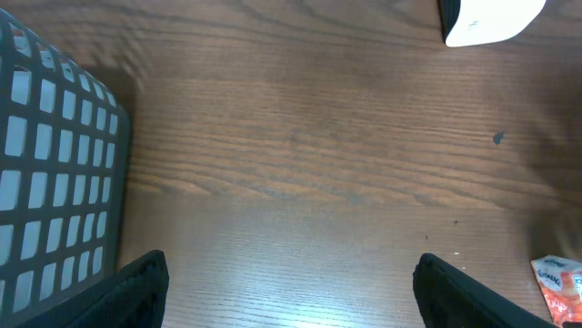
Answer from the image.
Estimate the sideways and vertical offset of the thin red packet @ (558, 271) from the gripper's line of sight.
267 mm right / 154 mm down
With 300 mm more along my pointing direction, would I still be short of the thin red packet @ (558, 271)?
nope
